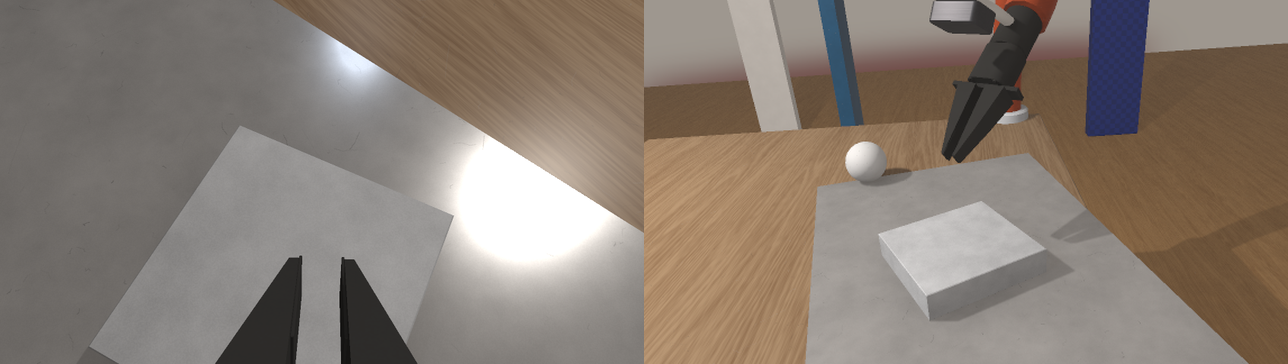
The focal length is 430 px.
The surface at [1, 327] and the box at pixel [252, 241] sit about 15cm from each other.
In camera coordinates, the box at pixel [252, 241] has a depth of 23cm.
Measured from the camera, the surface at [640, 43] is 34cm away.
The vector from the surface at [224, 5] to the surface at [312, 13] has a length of 7cm.
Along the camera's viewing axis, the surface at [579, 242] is 27cm out.
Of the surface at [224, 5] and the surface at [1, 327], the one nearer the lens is the surface at [1, 327].
